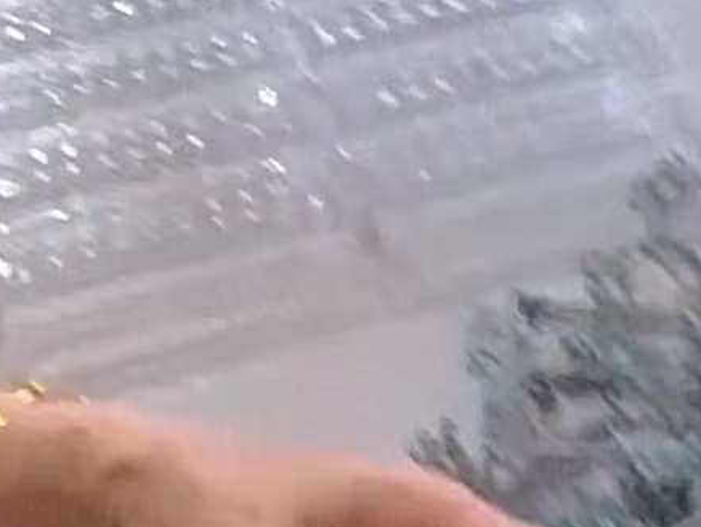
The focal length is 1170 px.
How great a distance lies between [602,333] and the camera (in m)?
0.459

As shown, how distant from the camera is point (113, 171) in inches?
20.43

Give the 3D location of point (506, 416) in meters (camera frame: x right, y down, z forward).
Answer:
(0.058, 0.057, 0.446)

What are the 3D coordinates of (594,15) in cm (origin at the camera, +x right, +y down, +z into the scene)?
(12.0, -12.2, 57.5)

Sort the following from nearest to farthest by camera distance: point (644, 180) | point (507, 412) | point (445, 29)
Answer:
point (507, 412), point (644, 180), point (445, 29)

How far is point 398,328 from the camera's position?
1.565 feet

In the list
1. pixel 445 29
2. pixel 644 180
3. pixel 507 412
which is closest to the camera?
pixel 507 412

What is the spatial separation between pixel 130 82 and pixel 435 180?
15.3 cm

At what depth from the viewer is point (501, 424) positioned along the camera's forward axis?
1.459 ft

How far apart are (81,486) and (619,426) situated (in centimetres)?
20.2

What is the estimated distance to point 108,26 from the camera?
1.922 ft

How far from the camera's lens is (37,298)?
489mm

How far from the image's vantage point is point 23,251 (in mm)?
497

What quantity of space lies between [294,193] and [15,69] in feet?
0.503

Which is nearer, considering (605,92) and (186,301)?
(186,301)

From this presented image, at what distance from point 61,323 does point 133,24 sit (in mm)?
177

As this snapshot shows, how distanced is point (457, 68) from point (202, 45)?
0.124 m

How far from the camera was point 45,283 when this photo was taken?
0.493m

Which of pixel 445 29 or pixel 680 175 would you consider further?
pixel 445 29

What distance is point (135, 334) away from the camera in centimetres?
47.9

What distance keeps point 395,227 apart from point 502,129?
7.5 centimetres

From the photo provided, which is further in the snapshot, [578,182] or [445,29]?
[445,29]

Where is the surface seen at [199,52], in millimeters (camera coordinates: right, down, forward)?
(-73, -102, 557)
